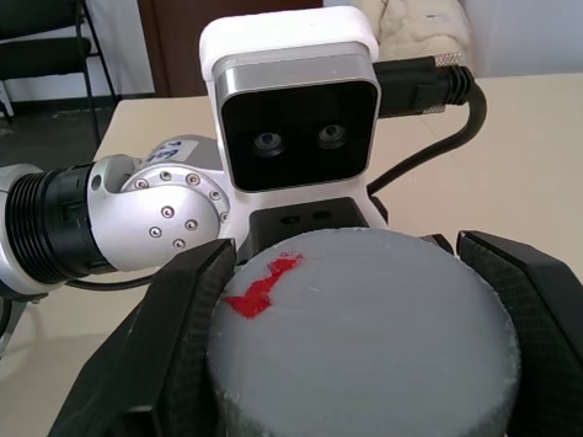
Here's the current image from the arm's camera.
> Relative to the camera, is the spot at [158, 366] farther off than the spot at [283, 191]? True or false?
false
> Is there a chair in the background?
Yes, at the upper left.
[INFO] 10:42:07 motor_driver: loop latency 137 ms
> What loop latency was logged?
137 ms
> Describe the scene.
A round grey object with a red mark on top sits between black gripper fingers in the foreground. Behind it is a white and silver robot arm with a camera-like module and a black cable, over a pale tabletop. A dark chair and a brown panel are visible in the background.
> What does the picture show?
It shows a round grey object with a red mark between black gripper fingers, with a robot arm and a camera-like module behind it.
